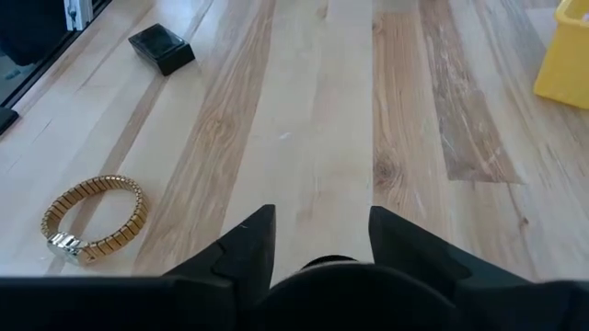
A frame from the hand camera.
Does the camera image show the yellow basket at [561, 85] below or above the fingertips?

Above.

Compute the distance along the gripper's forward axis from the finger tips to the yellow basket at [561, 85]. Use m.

0.100m.

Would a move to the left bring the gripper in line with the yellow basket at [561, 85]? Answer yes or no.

No.

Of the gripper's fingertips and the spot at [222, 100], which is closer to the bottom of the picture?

The gripper's fingertips.

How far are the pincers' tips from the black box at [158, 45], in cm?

24.8cm.

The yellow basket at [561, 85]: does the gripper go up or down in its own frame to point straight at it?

Up.

